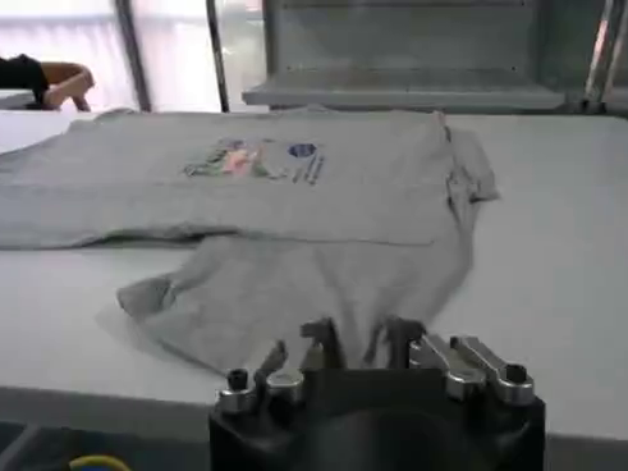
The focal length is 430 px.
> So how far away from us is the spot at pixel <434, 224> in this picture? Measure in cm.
approx. 33.4 cm
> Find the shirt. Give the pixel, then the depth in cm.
<322, 192>, 41.0 cm
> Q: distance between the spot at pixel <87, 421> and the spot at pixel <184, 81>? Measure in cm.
approx. 193.4 cm
